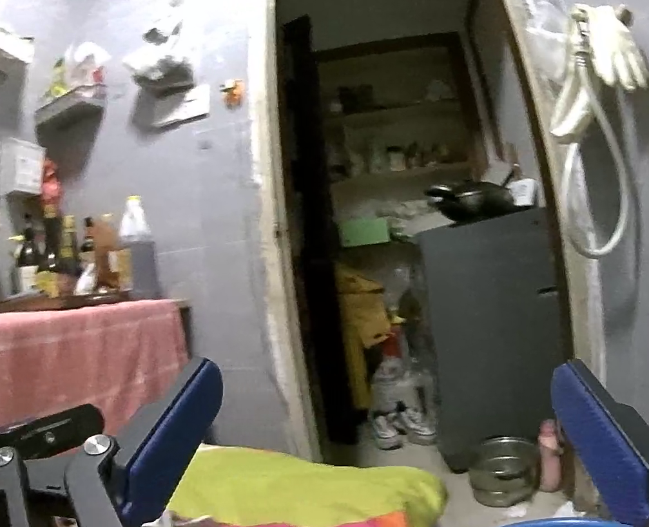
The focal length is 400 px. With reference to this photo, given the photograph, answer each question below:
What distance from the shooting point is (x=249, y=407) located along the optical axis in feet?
2.95

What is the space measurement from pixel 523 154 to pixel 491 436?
3.675ft

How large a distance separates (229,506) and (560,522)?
1.268ft

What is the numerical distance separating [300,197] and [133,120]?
2.892 feet

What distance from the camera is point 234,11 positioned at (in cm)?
92.7

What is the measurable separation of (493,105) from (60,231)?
1.89 metres

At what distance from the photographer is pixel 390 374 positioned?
1.68m

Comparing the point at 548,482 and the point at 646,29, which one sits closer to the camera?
the point at 646,29

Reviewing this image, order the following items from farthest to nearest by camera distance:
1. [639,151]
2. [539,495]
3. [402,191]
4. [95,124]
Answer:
[402,191] > [95,124] > [539,495] > [639,151]

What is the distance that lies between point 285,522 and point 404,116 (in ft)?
6.92

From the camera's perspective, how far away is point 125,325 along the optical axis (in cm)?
66.9

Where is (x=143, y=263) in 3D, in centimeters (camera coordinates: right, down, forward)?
(-39.8, 0.4, 80.6)

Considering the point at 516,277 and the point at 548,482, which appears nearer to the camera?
the point at 548,482

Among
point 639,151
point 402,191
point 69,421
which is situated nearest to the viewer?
point 69,421

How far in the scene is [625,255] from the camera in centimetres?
70.7

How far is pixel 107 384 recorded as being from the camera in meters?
0.58

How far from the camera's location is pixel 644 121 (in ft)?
1.79

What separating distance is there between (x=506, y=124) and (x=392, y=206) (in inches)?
29.62

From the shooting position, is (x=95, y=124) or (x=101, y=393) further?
(x=95, y=124)

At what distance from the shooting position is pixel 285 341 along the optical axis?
88.9 centimetres

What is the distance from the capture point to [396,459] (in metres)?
1.37

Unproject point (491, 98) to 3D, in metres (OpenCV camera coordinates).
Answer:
(0.814, -0.828, 1.728)

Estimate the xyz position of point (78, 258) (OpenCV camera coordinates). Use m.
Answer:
(-0.682, -0.007, 0.940)
